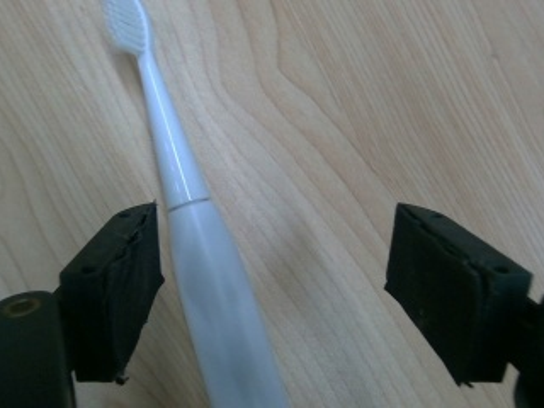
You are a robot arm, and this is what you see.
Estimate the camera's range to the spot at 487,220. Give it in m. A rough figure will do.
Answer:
Its depth is about 0.17 metres.
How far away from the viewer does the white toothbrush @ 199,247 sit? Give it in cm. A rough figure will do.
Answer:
The depth is 13 centimetres.
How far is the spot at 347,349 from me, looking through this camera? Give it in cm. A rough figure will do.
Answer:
That's 15 centimetres.
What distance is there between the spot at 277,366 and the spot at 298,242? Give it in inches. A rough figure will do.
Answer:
Roughly 2 inches.
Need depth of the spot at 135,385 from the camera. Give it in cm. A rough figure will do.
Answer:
13 centimetres or so.
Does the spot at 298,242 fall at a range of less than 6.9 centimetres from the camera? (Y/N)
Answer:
N
